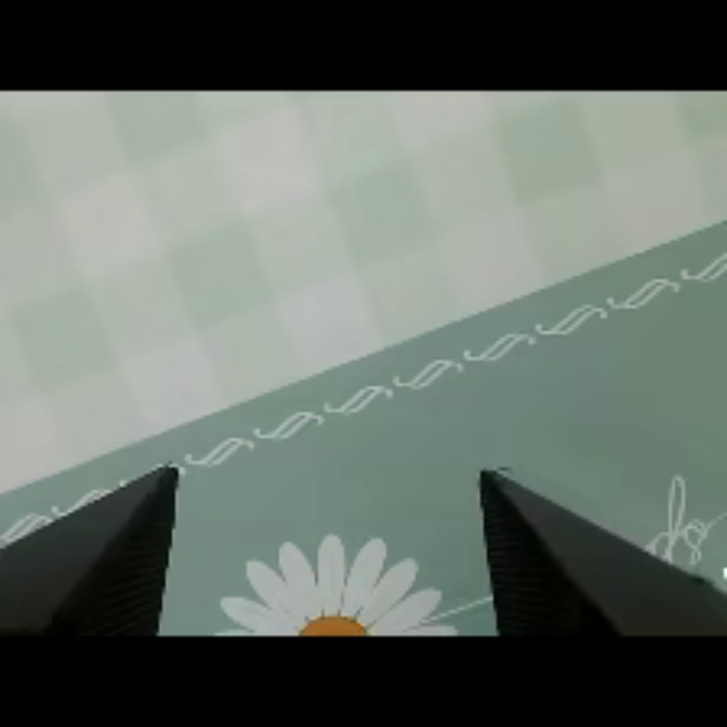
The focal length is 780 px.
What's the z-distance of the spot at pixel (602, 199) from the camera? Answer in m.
Approx. 0.349m
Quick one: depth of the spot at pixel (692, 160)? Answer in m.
Approx. 0.346m
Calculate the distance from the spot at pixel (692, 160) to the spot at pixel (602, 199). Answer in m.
Approx. 0.043m
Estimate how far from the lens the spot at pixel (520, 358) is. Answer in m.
Approx. 0.360m
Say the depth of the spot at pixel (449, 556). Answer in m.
Approx. 0.375m
